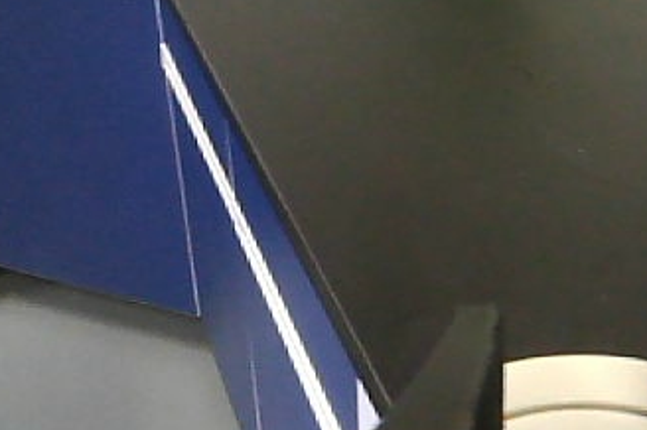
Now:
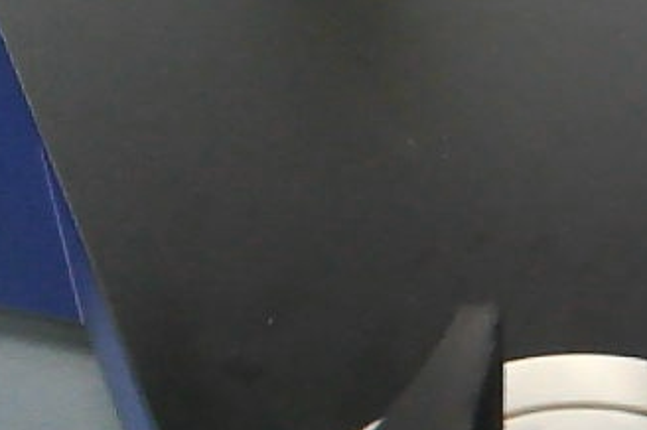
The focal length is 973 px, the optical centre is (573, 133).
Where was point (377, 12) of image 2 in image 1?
[530, 25]
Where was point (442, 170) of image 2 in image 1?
[610, 176]
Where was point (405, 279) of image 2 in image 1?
[588, 276]
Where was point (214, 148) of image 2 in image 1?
[396, 146]
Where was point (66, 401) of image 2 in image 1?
[187, 386]
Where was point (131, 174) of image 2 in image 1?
[325, 166]
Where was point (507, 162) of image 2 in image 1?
out of view
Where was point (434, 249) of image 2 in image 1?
[612, 250]
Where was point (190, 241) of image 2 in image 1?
[387, 230]
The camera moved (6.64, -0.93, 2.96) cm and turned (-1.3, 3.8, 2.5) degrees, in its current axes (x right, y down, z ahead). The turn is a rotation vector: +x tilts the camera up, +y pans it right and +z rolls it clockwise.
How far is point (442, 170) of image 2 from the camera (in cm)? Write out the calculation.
In image 1: (610, 176)
Lens distortion: small
Without the rotation = (610, 176) rotated by (1.3, -3.8, -2.5) degrees = (547, 154)
Shift in x = 547 - 442 = 105 px
Pixels from centre = 547 - 573 = -26 px
Depth = (focal length · move right - pixels from centre · move ahead) / shift = (973 · 6.64 - (-26) · 2.96) / 105 = (6460.72 - (-76.96)) / 105 = 6537.68 / 105 = 62.3 cm
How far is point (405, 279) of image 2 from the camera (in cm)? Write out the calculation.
In image 1: (588, 276)
Lens distortion: small
Without the rotation = (588, 276) rotated by (1.3, -3.8, -2.5) degrees = (529, 254)
Shift in x = 529 - 405 = 124 px
Pixels from centre = 529 - 573 = -44 px
Depth = (focal length · move right - pixels from centre · move ahead) / shift = (973 · 6.64 - (-44) · 2.96) / 124 = (6460.72 - (-130.24)) / 124 = 6590.96 / 124 = 53.2 cm
